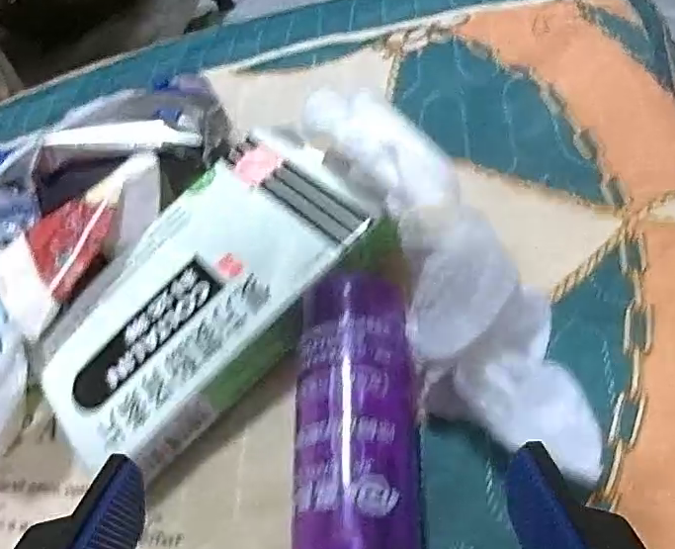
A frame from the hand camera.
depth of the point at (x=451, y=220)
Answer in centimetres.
16.0 centimetres
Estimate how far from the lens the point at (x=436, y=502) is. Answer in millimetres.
155 millimetres
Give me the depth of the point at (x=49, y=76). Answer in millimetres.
752 millimetres
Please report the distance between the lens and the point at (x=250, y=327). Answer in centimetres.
18.1 centimetres
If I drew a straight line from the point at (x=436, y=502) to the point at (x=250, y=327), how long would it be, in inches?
2.9 inches
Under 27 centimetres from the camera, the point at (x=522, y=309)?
yes
